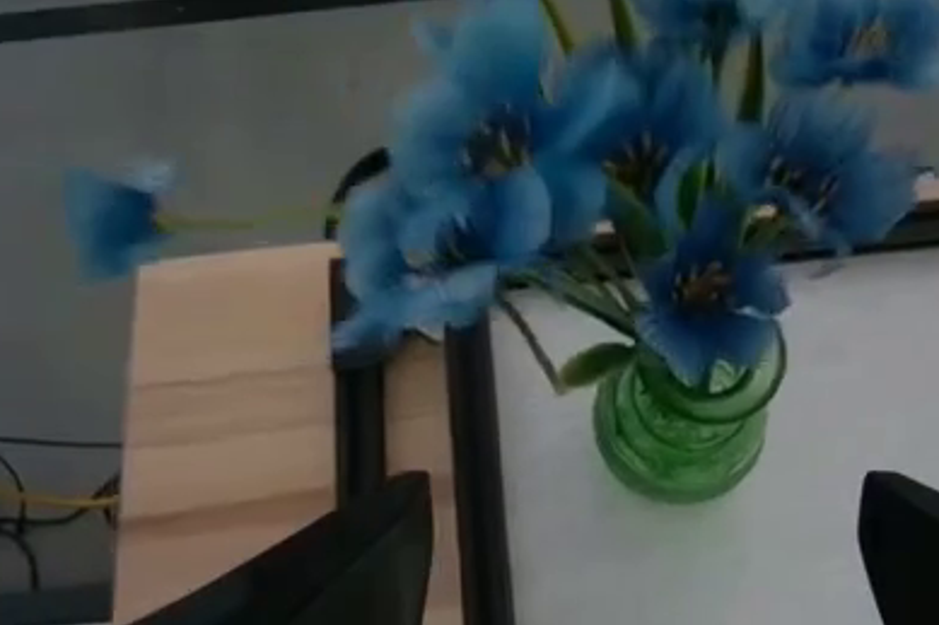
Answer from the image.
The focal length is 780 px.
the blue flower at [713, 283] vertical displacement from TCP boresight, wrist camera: 0.8 centimeters up.
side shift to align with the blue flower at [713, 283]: 2.4 centimeters to the right.
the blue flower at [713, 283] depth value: 20.7 centimeters.
